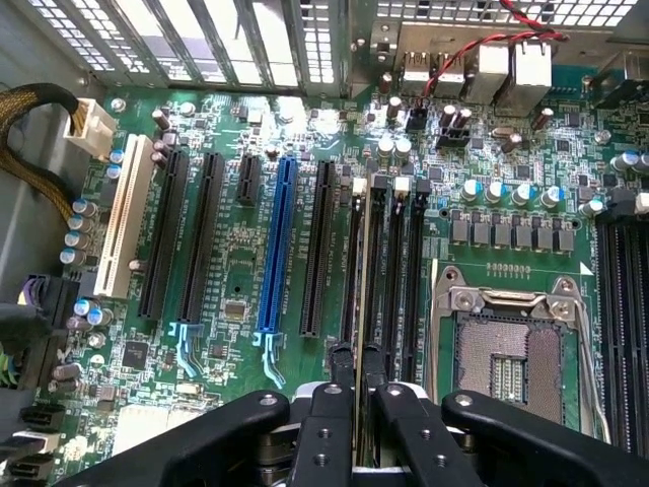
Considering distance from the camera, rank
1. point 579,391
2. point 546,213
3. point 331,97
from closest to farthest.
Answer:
point 579,391
point 546,213
point 331,97

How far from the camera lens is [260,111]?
8.89 inches

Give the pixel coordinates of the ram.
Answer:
(358, 442)

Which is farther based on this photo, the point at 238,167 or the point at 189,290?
the point at 238,167

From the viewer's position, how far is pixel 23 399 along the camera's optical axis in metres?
0.192

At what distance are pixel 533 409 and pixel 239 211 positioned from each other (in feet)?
0.568

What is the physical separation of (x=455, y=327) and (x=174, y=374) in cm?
14.0

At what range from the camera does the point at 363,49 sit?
0.209 m

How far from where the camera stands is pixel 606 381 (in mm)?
184

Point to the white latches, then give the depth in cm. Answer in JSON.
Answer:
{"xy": [404, 186], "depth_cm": 19.1}

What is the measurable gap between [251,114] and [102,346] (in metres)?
0.147

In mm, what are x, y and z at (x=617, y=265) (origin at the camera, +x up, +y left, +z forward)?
(-9, -144, 194)

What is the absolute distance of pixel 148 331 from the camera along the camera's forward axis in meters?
0.203

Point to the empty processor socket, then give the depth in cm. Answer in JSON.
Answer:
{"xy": [508, 356], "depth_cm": 18.8}

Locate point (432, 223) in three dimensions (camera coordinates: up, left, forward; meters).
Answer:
(0.013, -0.056, 0.206)

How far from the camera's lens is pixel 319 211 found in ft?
0.668

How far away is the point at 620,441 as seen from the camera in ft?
0.580

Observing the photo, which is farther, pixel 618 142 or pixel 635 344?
pixel 618 142

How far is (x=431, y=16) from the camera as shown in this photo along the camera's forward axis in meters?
0.188

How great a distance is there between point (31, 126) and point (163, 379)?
138 millimetres
